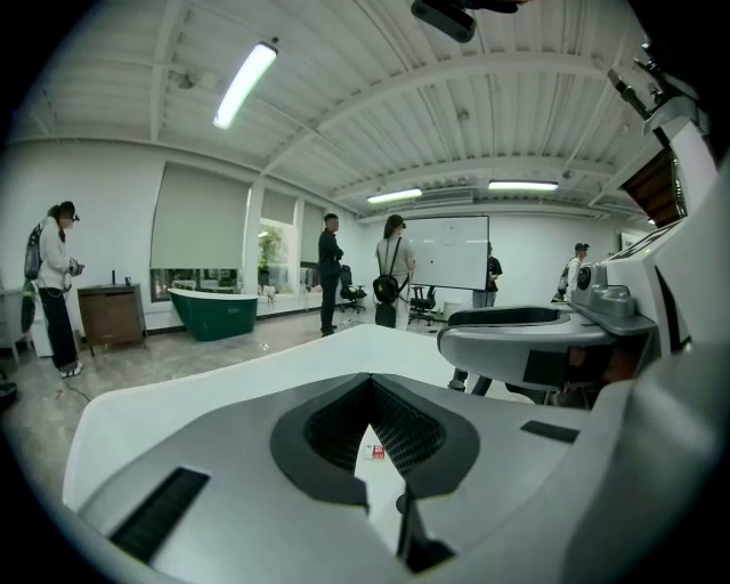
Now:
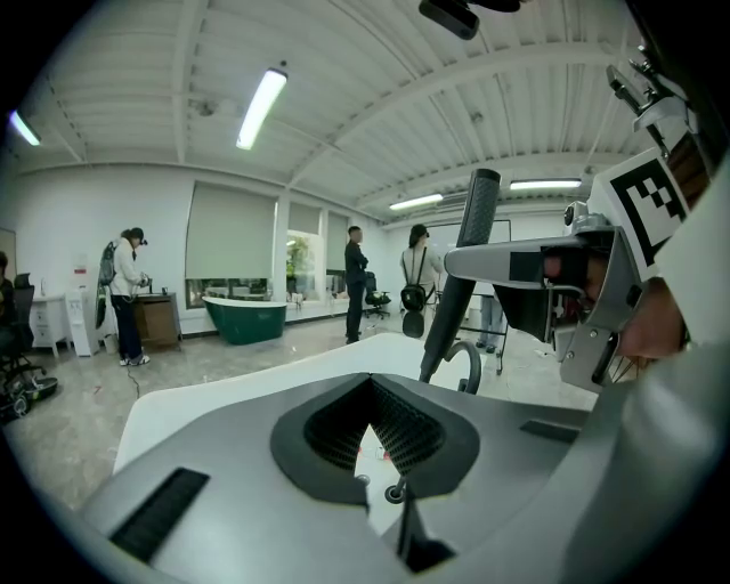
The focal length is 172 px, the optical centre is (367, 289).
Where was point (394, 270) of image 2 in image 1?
[369, 265]
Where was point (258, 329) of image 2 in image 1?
[227, 323]
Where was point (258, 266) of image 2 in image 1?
[228, 256]
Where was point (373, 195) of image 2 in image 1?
[351, 187]
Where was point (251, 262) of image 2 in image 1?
[221, 252]
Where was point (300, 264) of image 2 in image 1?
[273, 256]
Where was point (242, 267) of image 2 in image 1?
[212, 257]
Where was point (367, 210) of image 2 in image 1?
[345, 202]
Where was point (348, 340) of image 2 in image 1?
[323, 335]
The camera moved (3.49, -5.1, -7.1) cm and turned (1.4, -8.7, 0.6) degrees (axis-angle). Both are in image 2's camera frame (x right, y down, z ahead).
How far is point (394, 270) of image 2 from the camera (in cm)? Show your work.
Match in image 1: (369, 265)
Lens distortion: small
Without the rotation = (369, 265) rotated by (-1.4, 8.7, -0.6) degrees = (395, 269)
Disparity in x = 395 − 394 = 1 px, too small to triangulate
Depth ≈ 481.1 cm
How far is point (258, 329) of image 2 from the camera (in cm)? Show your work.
Match in image 1: (227, 323)
Lens distortion: too large to triangulate
Depth ≈ 218.0 cm
